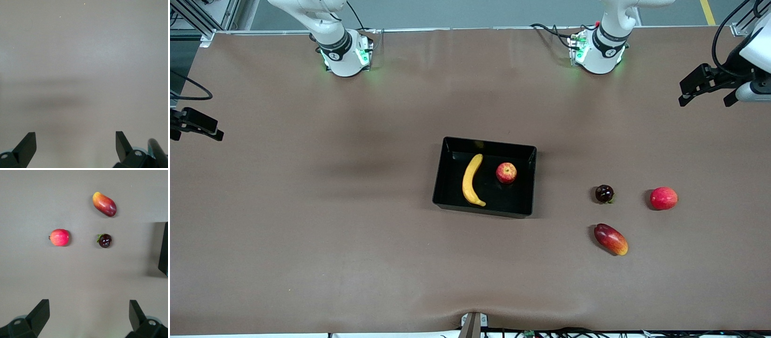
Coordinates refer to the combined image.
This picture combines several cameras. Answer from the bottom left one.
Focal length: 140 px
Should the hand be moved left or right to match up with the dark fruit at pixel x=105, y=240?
Should be right.
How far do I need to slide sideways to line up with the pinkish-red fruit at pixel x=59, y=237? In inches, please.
Estimate: 5.8 inches to the left.
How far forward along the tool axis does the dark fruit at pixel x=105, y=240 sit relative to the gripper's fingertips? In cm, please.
Around 41.9 centimeters to go.
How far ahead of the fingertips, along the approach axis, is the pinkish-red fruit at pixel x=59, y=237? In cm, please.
40.9 centimeters forward.
